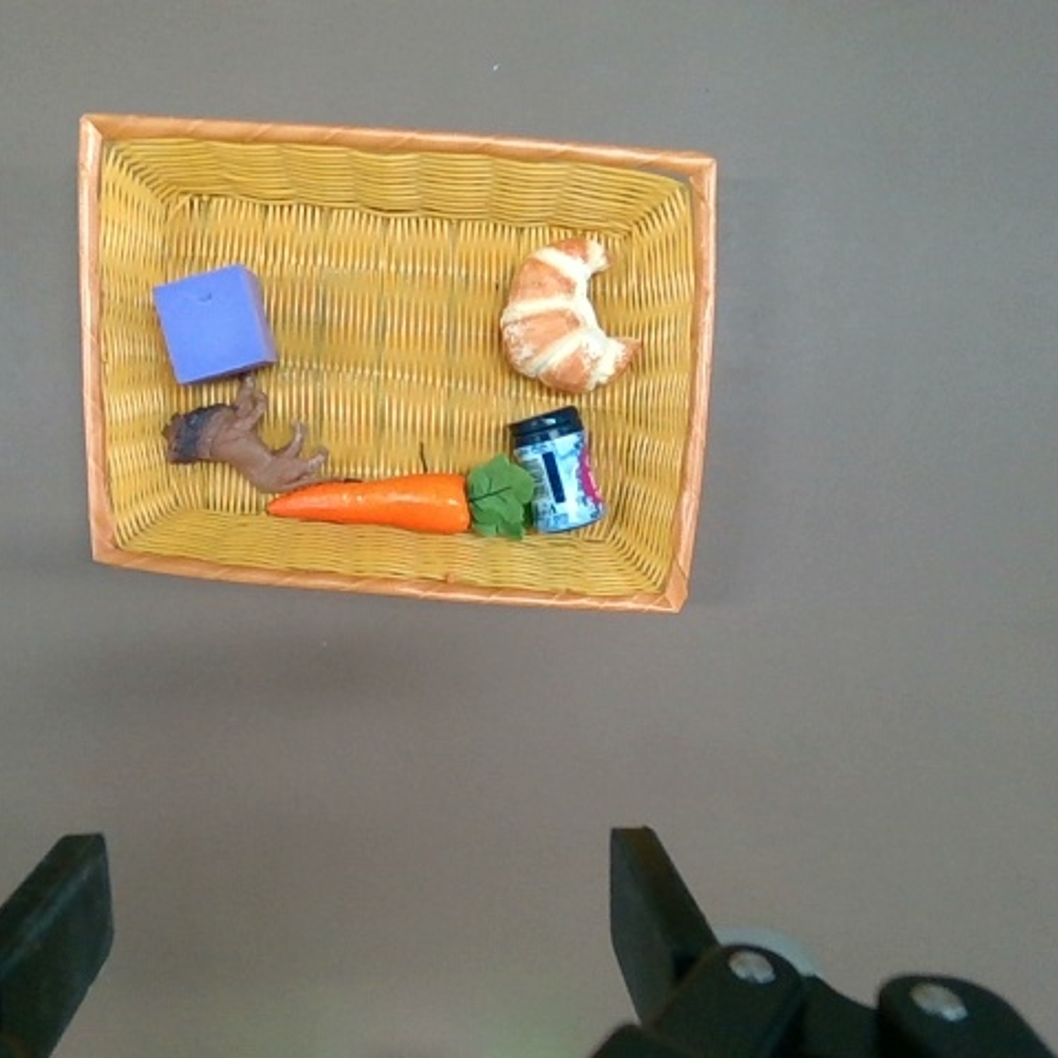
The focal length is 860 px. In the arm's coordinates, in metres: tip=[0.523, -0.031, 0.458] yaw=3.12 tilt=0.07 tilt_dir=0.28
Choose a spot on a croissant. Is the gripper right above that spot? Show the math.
Croissant: pixel (558, 347)
Where the gripper would land: (440, 532)
Offset right in the picture: about 0.079 m
Offset up in the picture: about 0.125 m
Picture right, in the arm's axes = (cos(yaw), sin(yaw)) = (cos(3.12), sin(3.12)) = (-1.000, 0.022)
Picture up, in the arm's axes = (-sin(yaw), cos(yaw)) = (-0.022, -1.000)
Move = offset right * picture right + offset up * picture up = 0.079 * (-1.000, 0.022) + 0.125 * (-0.022, -1.000) = (-0.082, -0.123) m
Goal = tip + move = (0.523, -0.031) + (-0.082, -0.123) = (0.441, -0.154) m
Length of the move = sqrt((-0.082)^2 + (-0.123)^2) = 0.148 m
Lined up (within 0.02 m)? 0.148 >= 0.02, so no
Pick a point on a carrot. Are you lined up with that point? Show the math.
Carrot: pixel (417, 501)
Where the gripper would land: (440, 532)
Offset right in the picture: about -0.014 m
Offset up in the picture: about 0.023 m
Picture right, in the arm's axes = (cos(yaw), sin(yaw)) = (cos(3.12), sin(3.12)) = (-1.000, 0.022)
Picture up, in the arm's axes = (-sin(yaw), cos(yaw)) = (-0.022, -1.000)
Move = offset right * picture right + offset up * picture up = -0.014 * (-1.000, 0.022) + 0.023 * (-0.022, -1.000) = (0.013, -0.023) m
Goal = tip + move = (0.523, -0.031) + (0.013, -0.023) = (0.536, -0.054) m
Length of the move = sqrt(0.013^2 + (-0.023)^2) = 0.026 m
Lined up (within 0.02 m)? 0.026 >= 0.02, so no
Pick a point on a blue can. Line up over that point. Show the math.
Blue can: pixel (549, 441)
Where the gripper would land: (440, 532)
Offset right in the picture: about 0.074 m
Offset up in the picture: about 0.063 m
Picture right, in the arm's axes = (cos(yaw), sin(yaw)) = (cos(3.12), sin(3.12)) = (-1.000, 0.022)
Picture up, in the arm's axes = (-sin(yaw), cos(yaw)) = (-0.022, -1.000)
Move = offset right * picture right + offset up * picture up = 0.074 * (-1.000, 0.022) + 0.063 * (-0.022, -1.000) = (-0.075, -0.061) m
Goal = tip + move = (0.523, -0.031) + (-0.075, -0.061) = (0.448, -0.092) m
Length of the move = sqrt((-0.075)^2 + (-0.061)^2) = 0.097 m
Lined up before the move (within 0.02 m)? 0.097 >= 0.02, so no
